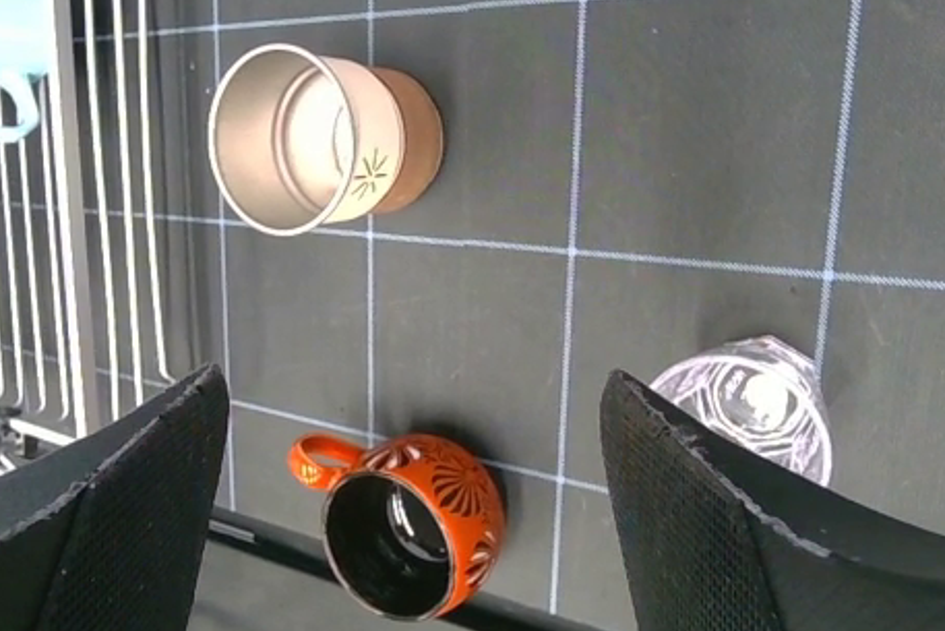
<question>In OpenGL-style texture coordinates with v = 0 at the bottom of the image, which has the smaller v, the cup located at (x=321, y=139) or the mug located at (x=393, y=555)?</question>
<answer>the mug</answer>
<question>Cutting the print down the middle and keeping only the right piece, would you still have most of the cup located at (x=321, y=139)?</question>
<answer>no</answer>
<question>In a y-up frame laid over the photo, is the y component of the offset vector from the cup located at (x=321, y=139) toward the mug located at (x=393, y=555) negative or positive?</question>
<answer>negative</answer>
